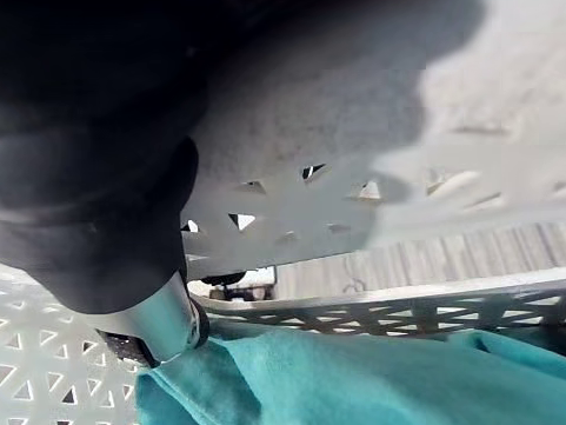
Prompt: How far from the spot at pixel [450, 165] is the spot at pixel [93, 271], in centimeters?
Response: Roughly 7.1 cm.

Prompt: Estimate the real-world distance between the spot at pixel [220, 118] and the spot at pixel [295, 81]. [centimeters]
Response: Roughly 1.5 cm.

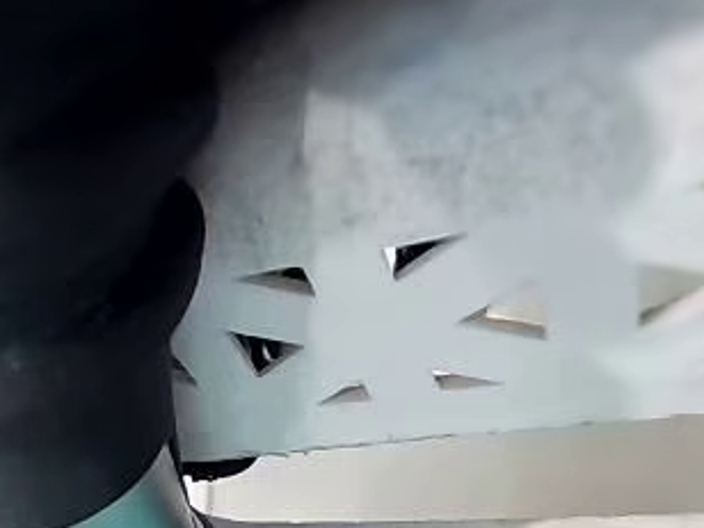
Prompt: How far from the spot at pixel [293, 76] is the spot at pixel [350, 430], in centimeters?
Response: Roughly 4.2 cm.

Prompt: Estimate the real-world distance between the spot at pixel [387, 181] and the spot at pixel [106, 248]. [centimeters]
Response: Roughly 2.7 cm.

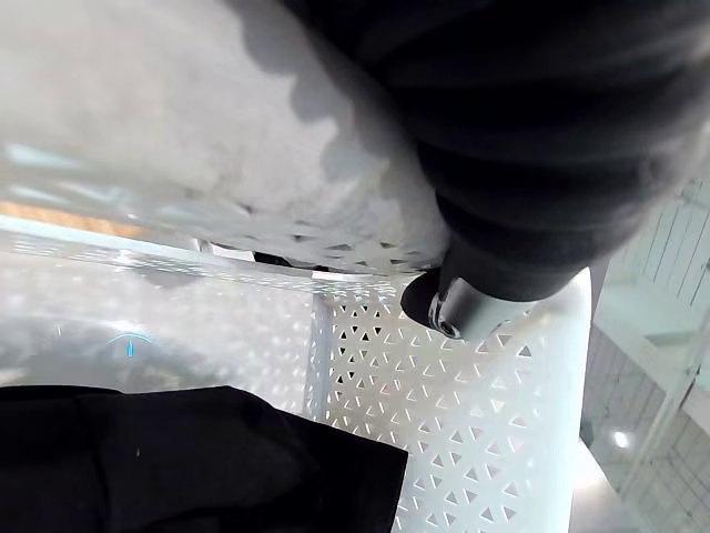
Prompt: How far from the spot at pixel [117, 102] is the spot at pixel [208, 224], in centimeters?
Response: Roughly 2.7 cm.

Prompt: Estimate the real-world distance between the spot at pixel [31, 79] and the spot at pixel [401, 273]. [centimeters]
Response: Roughly 8.8 cm.

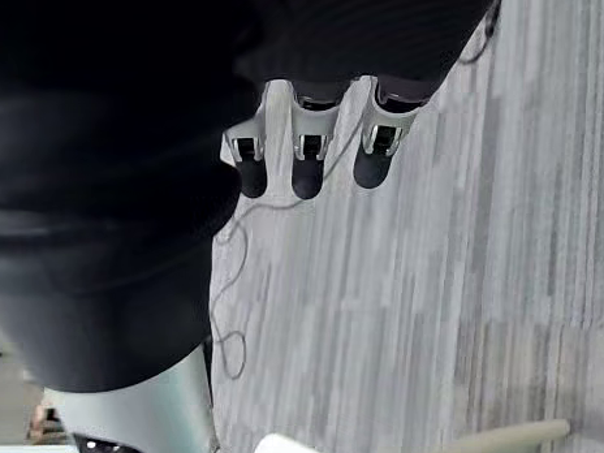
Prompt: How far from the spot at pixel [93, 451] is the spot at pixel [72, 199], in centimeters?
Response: Roughly 4.9 cm.

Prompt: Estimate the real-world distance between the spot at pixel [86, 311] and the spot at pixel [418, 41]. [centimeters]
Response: Roughly 5.5 cm.

